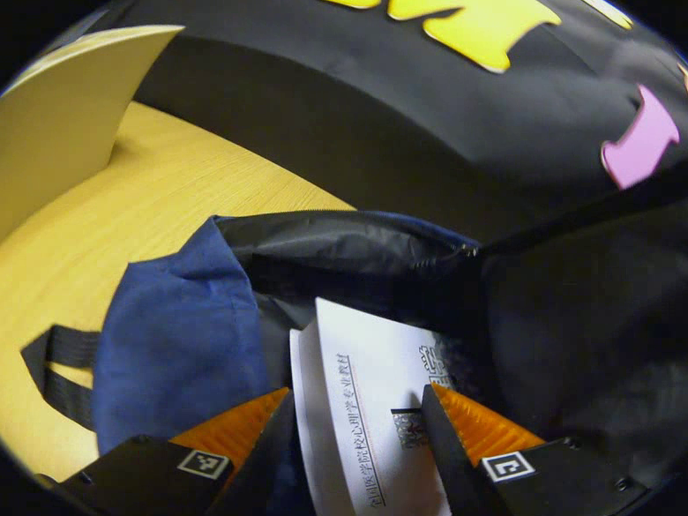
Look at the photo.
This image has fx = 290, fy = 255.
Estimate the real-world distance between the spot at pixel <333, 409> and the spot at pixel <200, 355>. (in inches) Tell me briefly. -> About 3 inches.
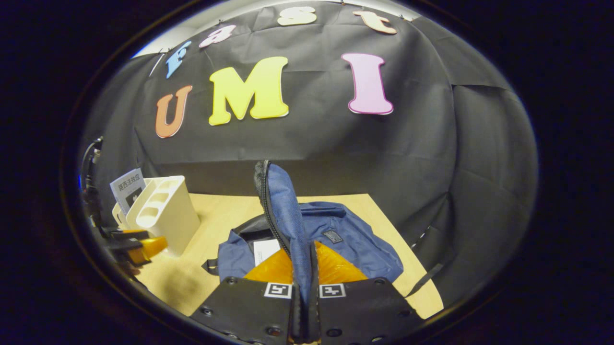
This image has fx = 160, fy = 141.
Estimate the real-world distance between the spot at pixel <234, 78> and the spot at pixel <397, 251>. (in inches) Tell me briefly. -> About 35 inches.
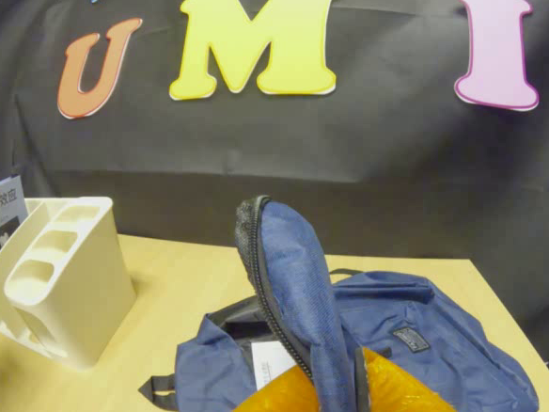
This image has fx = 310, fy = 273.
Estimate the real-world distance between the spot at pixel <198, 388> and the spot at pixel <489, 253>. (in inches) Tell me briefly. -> About 23 inches.
